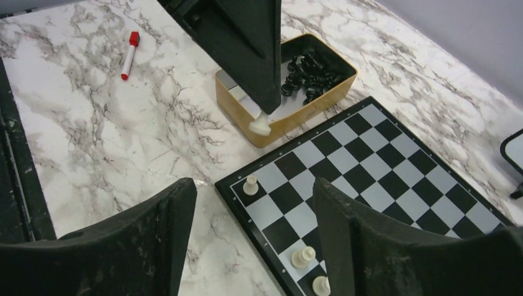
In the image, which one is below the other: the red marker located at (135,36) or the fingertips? The fingertips.
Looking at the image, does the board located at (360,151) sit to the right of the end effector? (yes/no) Yes.
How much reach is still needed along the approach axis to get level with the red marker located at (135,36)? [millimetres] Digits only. 356
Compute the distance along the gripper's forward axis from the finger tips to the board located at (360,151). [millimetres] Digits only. 151
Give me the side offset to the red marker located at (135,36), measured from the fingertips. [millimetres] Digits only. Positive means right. -211
